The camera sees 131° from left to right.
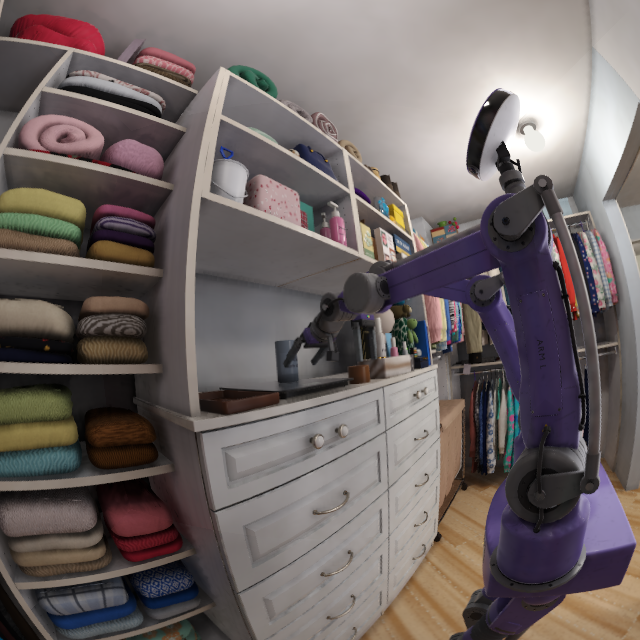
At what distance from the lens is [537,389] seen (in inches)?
10.30

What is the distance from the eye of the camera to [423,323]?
1.37 meters

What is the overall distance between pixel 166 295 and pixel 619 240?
2446mm

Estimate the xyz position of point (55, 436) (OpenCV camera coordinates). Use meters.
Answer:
(-0.500, 0.220, 0.325)

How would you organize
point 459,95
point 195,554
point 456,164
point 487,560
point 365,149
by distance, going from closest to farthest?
point 487,560 → point 195,554 → point 459,95 → point 365,149 → point 456,164

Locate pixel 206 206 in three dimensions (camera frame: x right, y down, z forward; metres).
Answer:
(-0.249, -0.249, 0.543)

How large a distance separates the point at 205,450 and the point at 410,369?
0.90m

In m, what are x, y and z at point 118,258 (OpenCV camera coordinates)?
(-0.430, -0.131, 0.479)

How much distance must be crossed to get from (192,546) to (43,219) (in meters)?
0.81

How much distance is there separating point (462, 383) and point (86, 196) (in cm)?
290.5

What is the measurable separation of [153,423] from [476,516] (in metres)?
2.05

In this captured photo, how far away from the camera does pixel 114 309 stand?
1.534ft

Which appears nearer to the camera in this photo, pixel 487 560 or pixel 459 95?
pixel 487 560

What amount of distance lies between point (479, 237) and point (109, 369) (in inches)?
27.82

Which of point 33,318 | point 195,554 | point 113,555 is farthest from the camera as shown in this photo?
point 195,554

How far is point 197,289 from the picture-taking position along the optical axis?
3.102ft

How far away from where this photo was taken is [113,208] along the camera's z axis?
0.47m

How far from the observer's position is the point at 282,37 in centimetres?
68.0

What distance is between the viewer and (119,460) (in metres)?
0.41

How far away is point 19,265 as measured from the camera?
1.045ft

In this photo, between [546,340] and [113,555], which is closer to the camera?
[546,340]

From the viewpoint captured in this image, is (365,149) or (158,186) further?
(365,149)

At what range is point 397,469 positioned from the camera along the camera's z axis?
902mm
